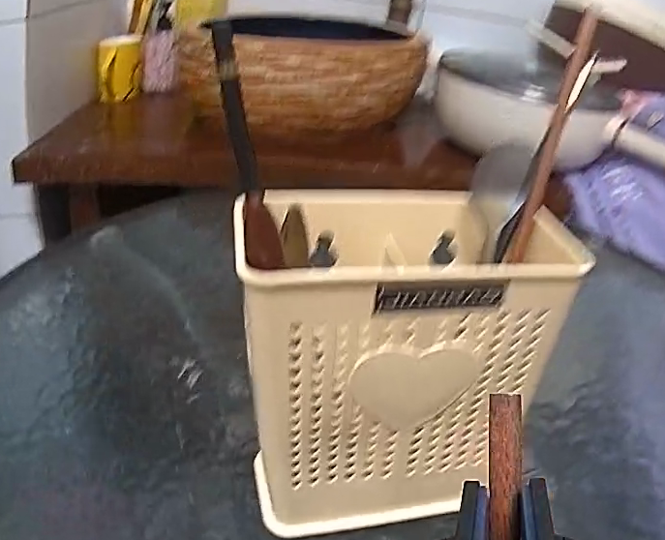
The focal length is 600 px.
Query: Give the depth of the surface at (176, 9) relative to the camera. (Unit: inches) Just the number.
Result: 39.9
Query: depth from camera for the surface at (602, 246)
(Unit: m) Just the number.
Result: 0.620
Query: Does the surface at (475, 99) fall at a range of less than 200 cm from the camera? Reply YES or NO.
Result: YES
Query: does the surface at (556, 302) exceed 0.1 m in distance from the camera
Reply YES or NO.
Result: YES
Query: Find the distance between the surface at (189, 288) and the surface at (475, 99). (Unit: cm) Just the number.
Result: 47.3
